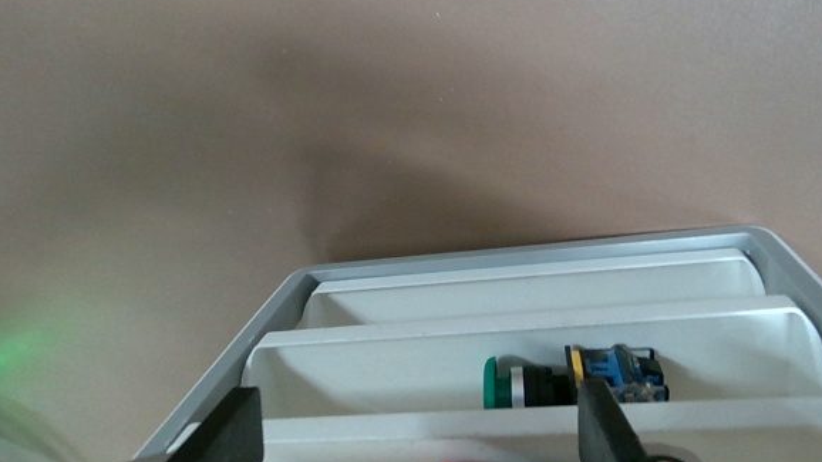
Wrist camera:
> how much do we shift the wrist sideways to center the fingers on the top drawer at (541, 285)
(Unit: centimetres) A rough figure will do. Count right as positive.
6
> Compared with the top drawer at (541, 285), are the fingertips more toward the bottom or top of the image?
Bottom
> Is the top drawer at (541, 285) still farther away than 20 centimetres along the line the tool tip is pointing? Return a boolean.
False
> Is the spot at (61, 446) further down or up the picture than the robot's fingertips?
Down
